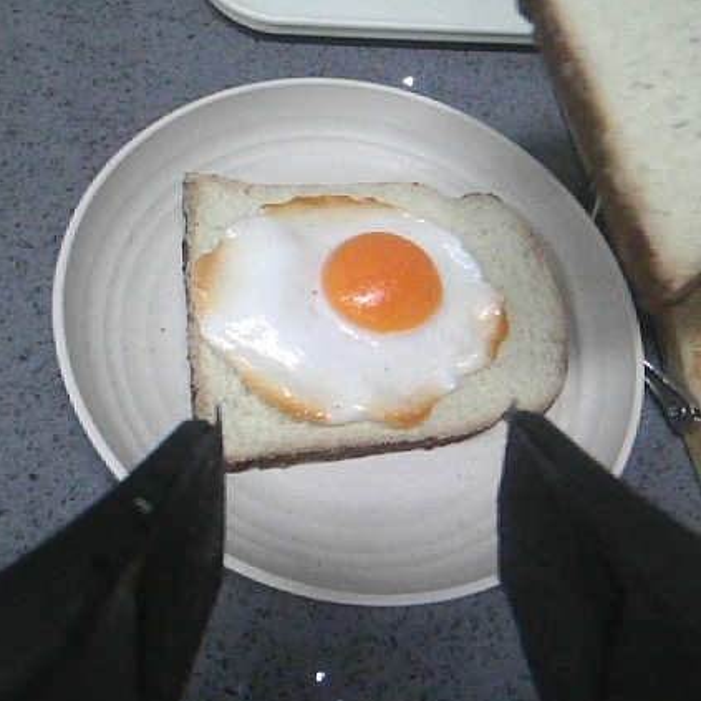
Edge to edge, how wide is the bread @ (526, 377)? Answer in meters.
0.135 meters
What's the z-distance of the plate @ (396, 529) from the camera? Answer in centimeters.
25.4 centimeters
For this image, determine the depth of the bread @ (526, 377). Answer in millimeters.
280 millimeters
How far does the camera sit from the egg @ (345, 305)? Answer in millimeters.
270 millimeters
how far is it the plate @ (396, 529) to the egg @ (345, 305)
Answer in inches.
2.9 inches
